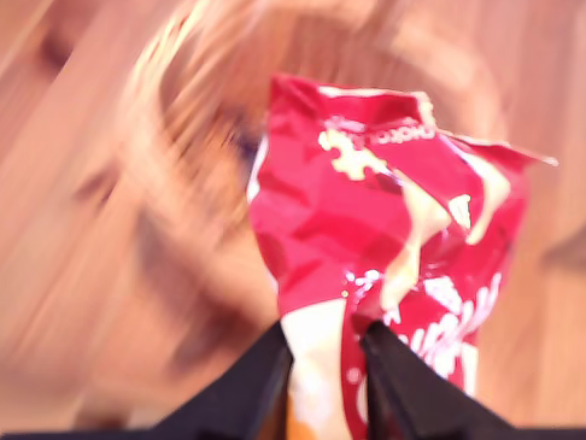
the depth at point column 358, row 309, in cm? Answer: 10.3 cm, roughly.
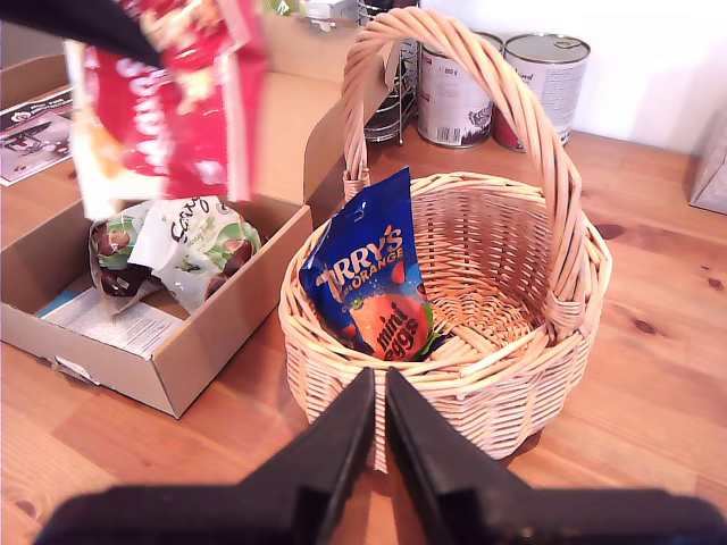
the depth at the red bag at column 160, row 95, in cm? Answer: 25.3 cm, roughly.
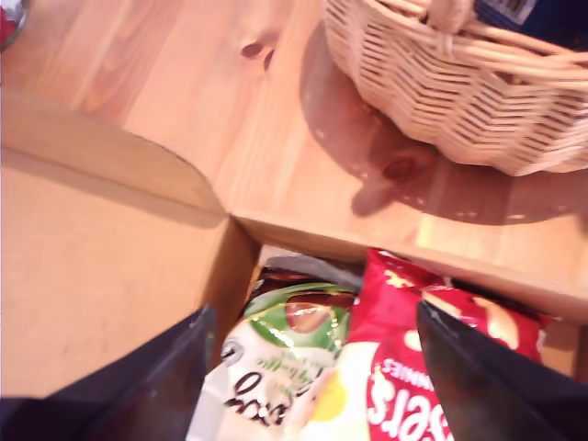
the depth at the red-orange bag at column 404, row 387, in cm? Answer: 16.3 cm, roughly.
